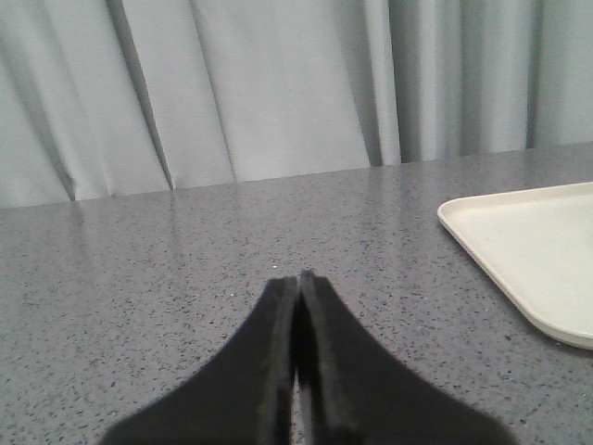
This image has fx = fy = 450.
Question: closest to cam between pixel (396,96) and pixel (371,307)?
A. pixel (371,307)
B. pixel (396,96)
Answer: A

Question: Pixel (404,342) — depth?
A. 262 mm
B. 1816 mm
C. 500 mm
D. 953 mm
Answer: A

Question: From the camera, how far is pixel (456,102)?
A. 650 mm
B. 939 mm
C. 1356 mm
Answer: A

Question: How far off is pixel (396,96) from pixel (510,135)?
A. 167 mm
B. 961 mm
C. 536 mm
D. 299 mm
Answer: A

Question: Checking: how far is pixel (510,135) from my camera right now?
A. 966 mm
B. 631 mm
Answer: B

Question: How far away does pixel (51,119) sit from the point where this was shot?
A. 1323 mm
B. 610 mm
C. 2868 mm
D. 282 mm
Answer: B

